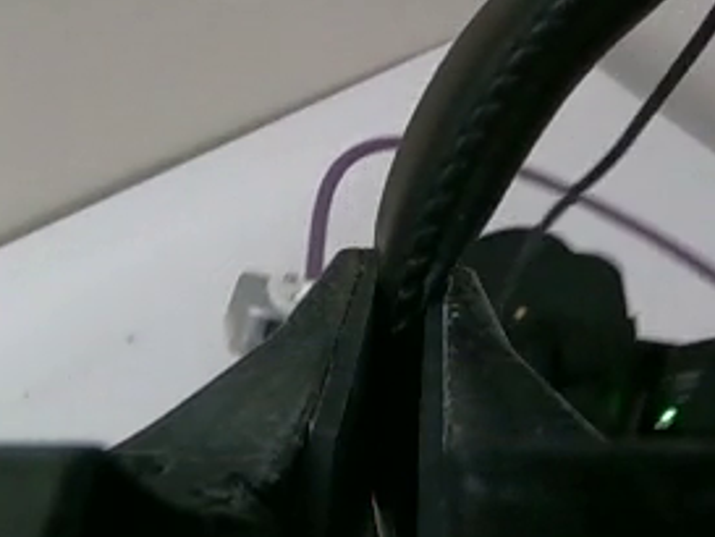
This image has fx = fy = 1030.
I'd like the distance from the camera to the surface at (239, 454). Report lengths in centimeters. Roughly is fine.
8

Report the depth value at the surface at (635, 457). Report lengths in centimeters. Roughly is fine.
3

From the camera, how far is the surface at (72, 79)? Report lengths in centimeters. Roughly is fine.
79

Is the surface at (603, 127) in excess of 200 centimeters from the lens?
no

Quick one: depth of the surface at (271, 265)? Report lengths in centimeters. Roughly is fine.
85

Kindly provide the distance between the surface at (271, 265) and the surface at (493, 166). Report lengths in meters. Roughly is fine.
0.73

